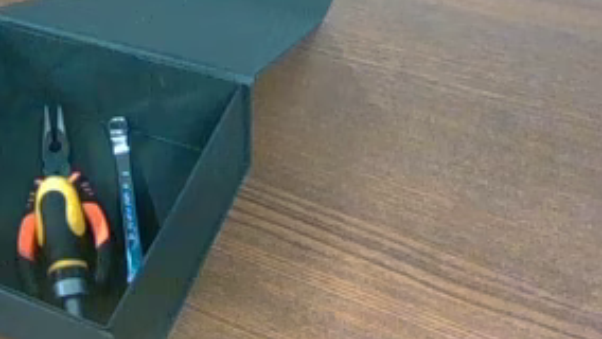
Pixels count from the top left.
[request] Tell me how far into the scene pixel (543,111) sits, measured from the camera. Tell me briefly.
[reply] The z-distance from the camera to pixel (543,111) is 53.9 centimeters.
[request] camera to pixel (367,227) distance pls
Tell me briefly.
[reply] Relative to the camera, pixel (367,227) sits at a depth of 46.5 centimeters.
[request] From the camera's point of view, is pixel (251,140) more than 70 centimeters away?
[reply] No.
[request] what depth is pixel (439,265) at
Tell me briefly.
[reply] Pixel (439,265) sits 45.1 centimeters from the camera.
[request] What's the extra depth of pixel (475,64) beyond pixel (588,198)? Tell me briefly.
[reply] Seen from the camera, pixel (475,64) lies further off than pixel (588,198) by about 7.6 centimeters.
